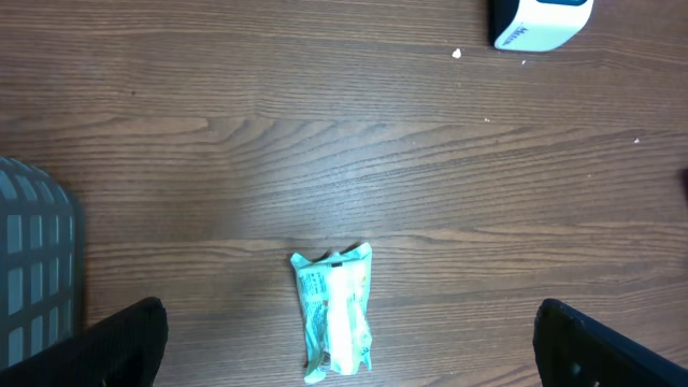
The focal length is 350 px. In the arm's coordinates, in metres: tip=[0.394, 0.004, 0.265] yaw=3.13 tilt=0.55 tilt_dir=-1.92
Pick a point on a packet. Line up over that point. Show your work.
Packet: pixel (333, 278)
Going straight down, the gripper lands at: (291, 243)
Gap right in the image ≈ 0.039 m
Gap up in the image ≈ -0.032 m
Image right, in the arm's axes = (cos(yaw), sin(yaw)) = (cos(3.13), sin(3.13)) = (-1.000, 0.012)
Image up, in the arm's axes = (-sin(yaw), cos(yaw)) = (-0.012, -1.000)
Move = gap right * image right + gap up * image up = 0.039 * (-1.000, 0.012) + (-0.032) * (-0.012, -1.000) = (-0.039, 0.032) m
New position = tip + move = (0.394, 0.004) + (-0.039, 0.032) = (0.355, 0.036) m
Length of the move = sqrt((-0.039)^2 + 0.032^2) = 0.050 m
Already lined up (within 0.02 m)? 0.050 >= 0.02, so no
